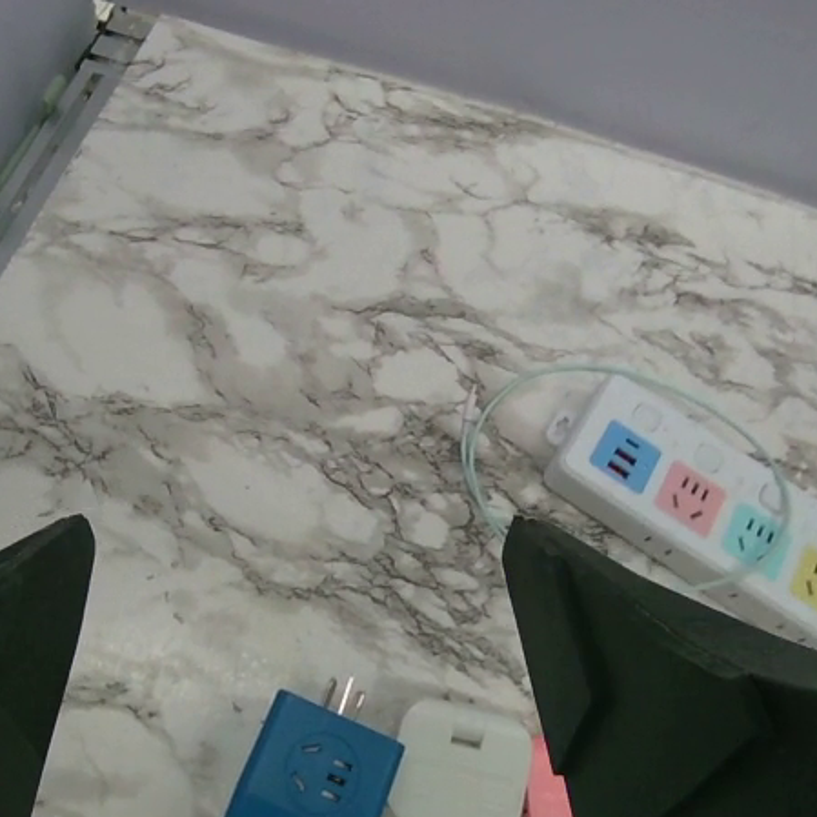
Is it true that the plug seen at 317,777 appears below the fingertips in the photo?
Yes.
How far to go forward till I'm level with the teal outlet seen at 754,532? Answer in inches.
~5.3 inches.
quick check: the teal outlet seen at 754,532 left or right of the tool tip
Right.
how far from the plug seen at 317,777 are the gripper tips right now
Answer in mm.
~184 millimetres.
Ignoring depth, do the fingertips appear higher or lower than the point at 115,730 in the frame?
Higher.
